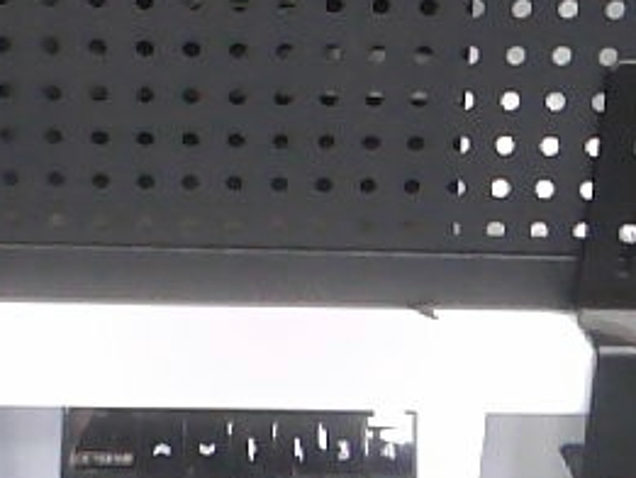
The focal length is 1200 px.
> How distant is the spot at (261, 264) from the spot at (1, 367) (cm)? Number only.
10.2
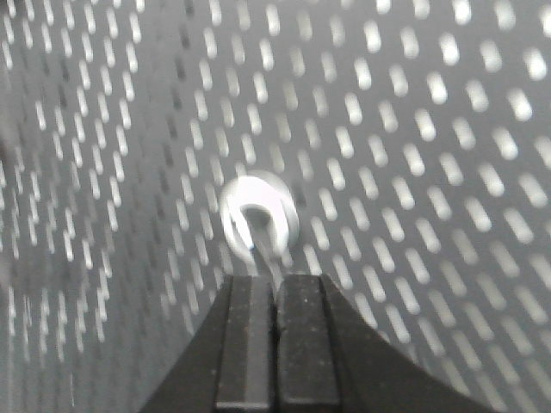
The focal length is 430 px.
> How distant is the spot at (34, 163) from the spot at (423, 79) (cm)? Number only.
23.4
